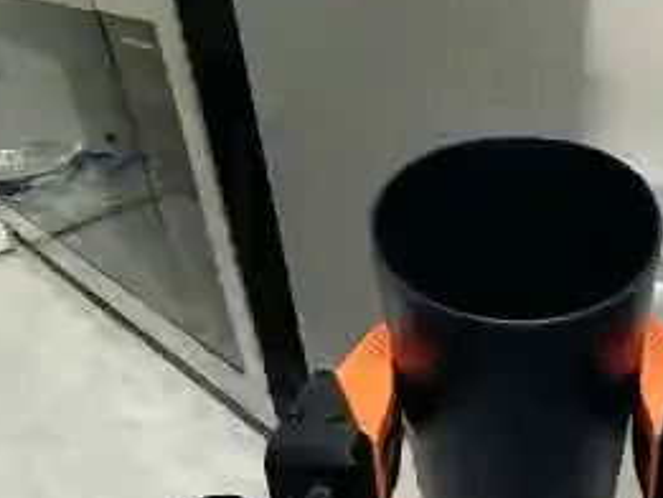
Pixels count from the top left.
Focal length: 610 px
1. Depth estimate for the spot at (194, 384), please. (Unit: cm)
I'd say 53.5 cm.
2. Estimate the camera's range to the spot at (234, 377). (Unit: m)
It's about 0.445 m away.
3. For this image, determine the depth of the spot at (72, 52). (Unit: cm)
Depth: 42.4 cm.
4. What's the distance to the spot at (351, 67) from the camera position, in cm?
Somewhere near 37.0 cm.
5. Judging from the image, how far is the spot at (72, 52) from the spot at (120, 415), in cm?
About 26.4 cm.
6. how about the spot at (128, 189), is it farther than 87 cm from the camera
no
